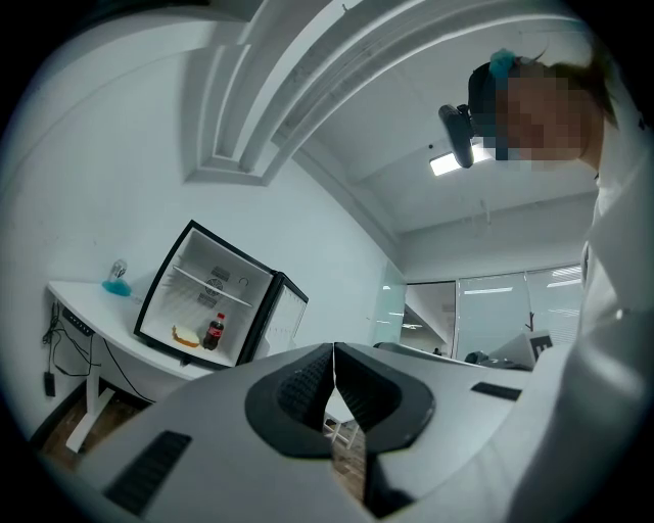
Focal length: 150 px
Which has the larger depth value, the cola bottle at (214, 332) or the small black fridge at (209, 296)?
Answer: the small black fridge
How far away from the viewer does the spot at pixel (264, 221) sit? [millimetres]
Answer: 1157 mm
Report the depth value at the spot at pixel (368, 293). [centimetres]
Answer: 191.0 cm
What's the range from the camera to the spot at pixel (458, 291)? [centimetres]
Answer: 195.3 cm
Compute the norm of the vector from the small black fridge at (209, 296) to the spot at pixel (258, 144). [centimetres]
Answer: 103.2 cm
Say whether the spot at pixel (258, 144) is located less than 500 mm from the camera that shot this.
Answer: no
